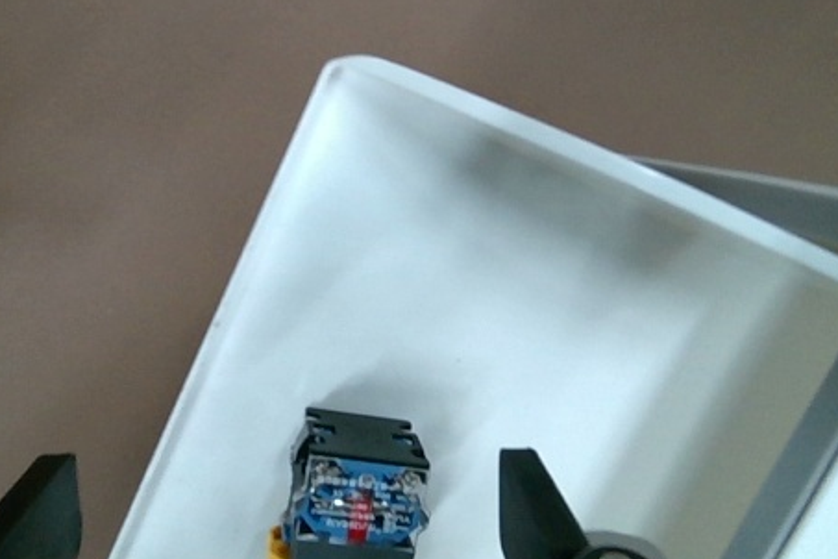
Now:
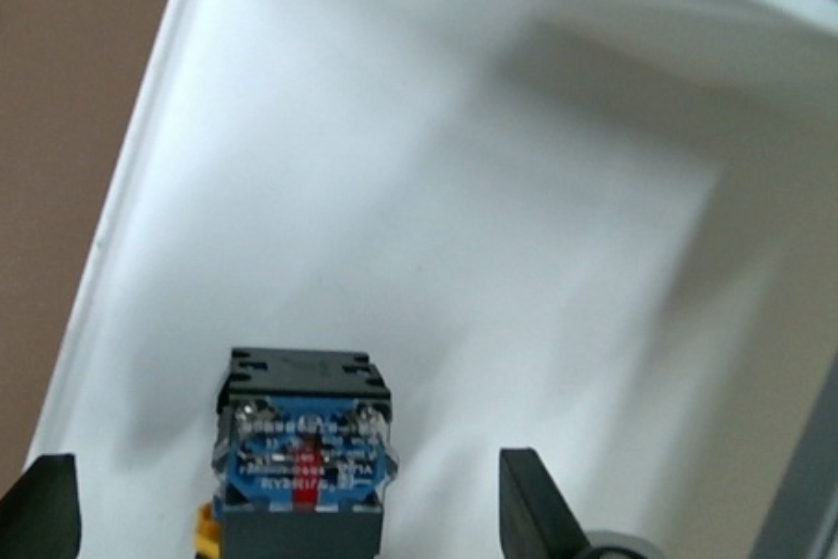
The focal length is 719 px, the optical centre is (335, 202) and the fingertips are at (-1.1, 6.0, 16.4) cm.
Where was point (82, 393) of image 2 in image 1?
[189, 432]
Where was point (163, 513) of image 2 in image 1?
[238, 528]
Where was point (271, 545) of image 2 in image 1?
out of view
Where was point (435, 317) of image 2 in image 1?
[467, 399]
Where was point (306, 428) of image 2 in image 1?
[364, 485]
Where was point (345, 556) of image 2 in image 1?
out of view
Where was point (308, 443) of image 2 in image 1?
[363, 495]
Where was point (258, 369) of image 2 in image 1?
[328, 431]
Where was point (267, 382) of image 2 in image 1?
[337, 446]
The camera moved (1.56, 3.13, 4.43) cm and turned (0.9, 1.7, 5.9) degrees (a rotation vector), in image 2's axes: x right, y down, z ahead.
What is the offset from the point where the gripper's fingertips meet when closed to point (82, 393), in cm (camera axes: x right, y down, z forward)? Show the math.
In image 1: (189, 432)
Lens distortion: small
With the camera's turn undone = (189, 432) rotated by (-0.9, -1.7, -5.9) degrees = (191, 461)
Disparity in x = 191 - 82 = 109 px
Pixels from centre = 191 - 335 = -144 px
Depth = (focal length * move right - pixels from centre * move ahead) / disparity = (719 * 1.56 - (-144) * 4.43) / 109 = (1121.64 - (-637.92)) / 109 = 1759.56 / 109 = 16.1 cm
Right of the camera = (x - centre x) * depth / focal length = (82 - 335) * 16.1 / 719 = -5.7 cm
Down from the camera = (y - centre y) * depth / focal length = (393 - 202) * 16.1 / 719 = 4.3 cm
From the fingertips = (right, down, depth) - fingertips = (-5.7, 4.3, 16.1) - (-1.1, 6.0, 16.4) = (-4.6, -1.7, -0.3) cm
Between the fingers? maybe
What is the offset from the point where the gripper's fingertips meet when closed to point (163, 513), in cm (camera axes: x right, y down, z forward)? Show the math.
In image 1: (238, 528)
Lens distortion: small
With the camera's turn undone = (238, 528) rotated by (-0.9, -1.7, -5.9) degrees = (250, 552)
Disparity in x = 250 - 163 = 87 px
Pixels from centre = 250 - 335 = -85 px
Depth = (focal length * move right - pixels from centre * move ahead) / disparity = (719 * 1.56 - (-85) * 4.43) / 87 = (1121.64 - (-376.55)) / 87 = 1498.19 / 87 = 17.2 cm
Right of the camera = (x - centre x) * depth / focal length = (163 - 335) * 17.2 / 719 = -4.1 cm
Down from the camera = (y - centre y) * depth / focal length = (513 - 202) * 17.2 / 719 = 7.4 cm
From the fingertips = (right, down, depth) - fingertips = (-4.1, 7.4, 17.2) - (-1.1, 6.0, 16.4) = (-3.0, 1.4, 0.8) cm
Between the fingers? maybe
